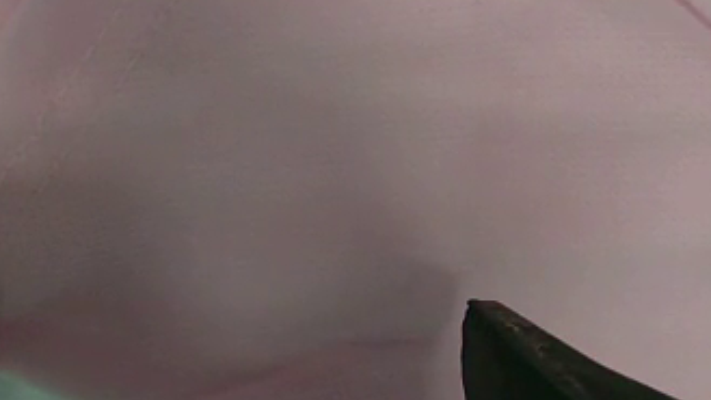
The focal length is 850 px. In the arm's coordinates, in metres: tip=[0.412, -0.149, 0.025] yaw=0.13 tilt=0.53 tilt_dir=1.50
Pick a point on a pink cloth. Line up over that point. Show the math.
Pink cloth: pixel (351, 14)
Spot straight below the gripper: (218, 299)
Error right in the picture ≈ 0.023 m
Error up in the picture ≈ 0.050 m
Picture right, in the arm's axes = (cos(yaw), sin(yaw)) = (cos(0.13), sin(0.13)) = (0.992, 0.130)
Picture up, in the arm's axes = (-sin(yaw), cos(yaw)) = (-0.130, 0.992)
Move = error right × picture right + error up × picture up = 0.023 × (0.992, 0.130) + 0.050 × (-0.130, 0.992) = (0.016, 0.053) m
Target = tip + move = (0.412, -0.149) + (0.016, 0.053) = (0.428, -0.096) m
Distance to move = √(0.016² + 0.053²) = 0.055 m
Lined up already (within 0.02 m)? 0.055 ≥ 0.02, so no
